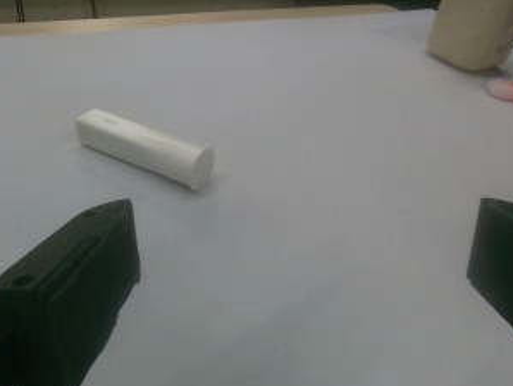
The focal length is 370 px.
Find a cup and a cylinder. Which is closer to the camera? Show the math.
Cup: at (484, 24), depth ~ 40.2 cm
Cylinder: at (145, 147), depth ~ 21.8 cm
Comparison: 21.8 < 40.2
Answer: cylinder
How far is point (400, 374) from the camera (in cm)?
15.6
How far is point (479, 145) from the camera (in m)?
0.312
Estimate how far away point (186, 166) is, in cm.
20.9
